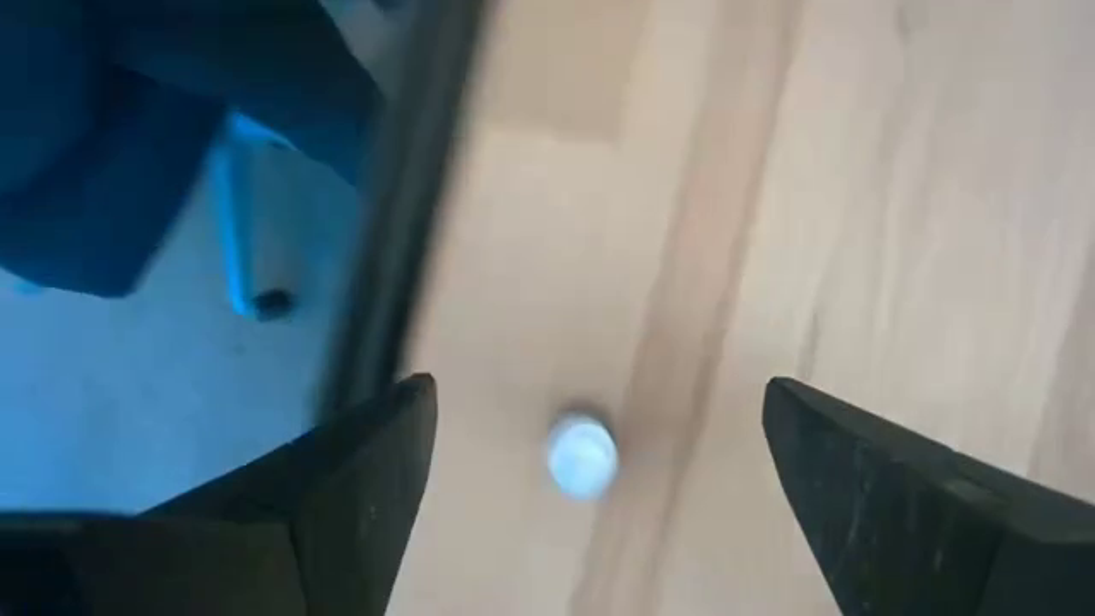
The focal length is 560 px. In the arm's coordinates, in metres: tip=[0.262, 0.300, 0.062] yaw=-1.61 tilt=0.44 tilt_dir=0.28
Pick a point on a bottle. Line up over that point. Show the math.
Bottle: at (582, 454)
Going straight down, the gripper lands at: (610, 379)
Gap right in the picture ≈ -0.008 m
Gap up in the picture ≈ -0.020 m
Picture right, in the arm's axes = (cos(yaw), sin(yaw)) = (cos(-1.61), sin(-1.61)) = (-0.039, -0.999)
Picture up, in the arm's axes = (-sin(yaw), cos(yaw)) = (0.999, -0.039)
Move = gap right × picture right + gap up × picture up = -0.008 × (-0.039, -0.999) + (-0.020) × (0.999, -0.039) = (-0.020, 0.009) m
Goal = tip + move = (0.262, 0.300) + (-0.020, 0.009) = (0.242, 0.309) m
Length of the move = √((-0.020)² + 0.009²) = 0.022 m
Lined up to begin with (within 0.02 m)? 0.022 ≥ 0.02, so no
